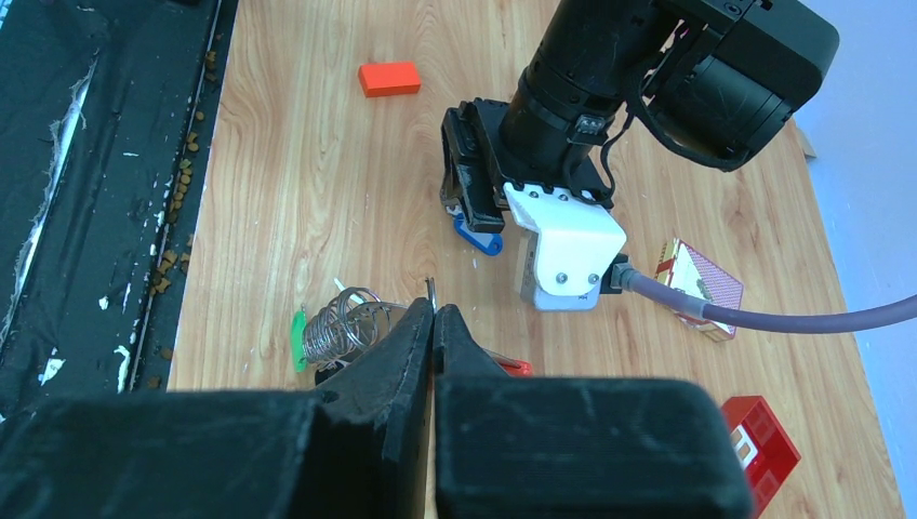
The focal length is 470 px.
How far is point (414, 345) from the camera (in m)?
0.104
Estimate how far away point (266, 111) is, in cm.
36.6
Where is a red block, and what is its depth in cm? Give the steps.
Pixel: (386, 78)
Edges: (360, 81), (419, 75)
Apparent size = √((419 - 360)² + (81 - 75)²) = 59 px
True size ≈ 5.3 cm
Depth = focal length × true size / apparent size = 470 × 5.3 / 59 = 42.2 cm
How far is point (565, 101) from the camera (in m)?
0.243
